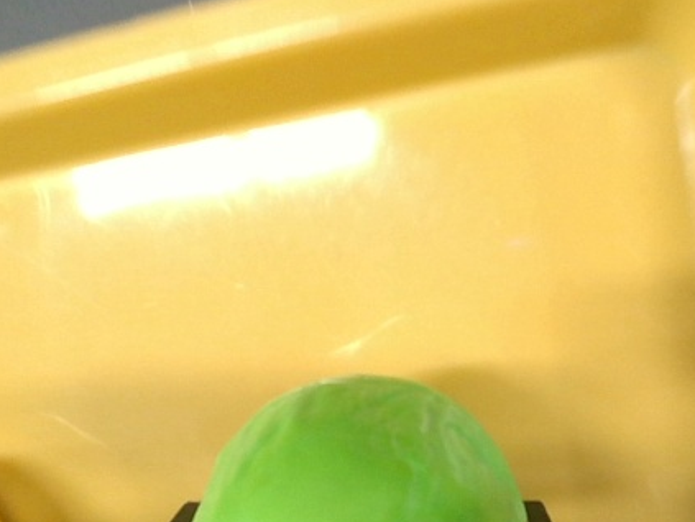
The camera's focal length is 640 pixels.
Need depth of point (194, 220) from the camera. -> Depth: 20.3 cm.
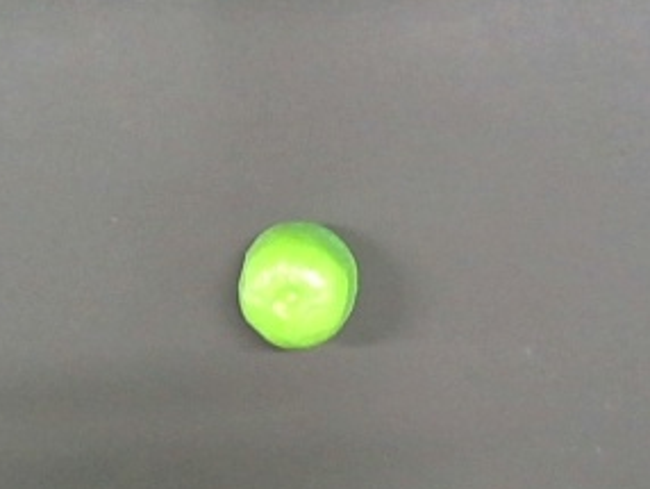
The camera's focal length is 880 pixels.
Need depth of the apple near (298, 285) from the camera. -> Depth: 52.5 cm.
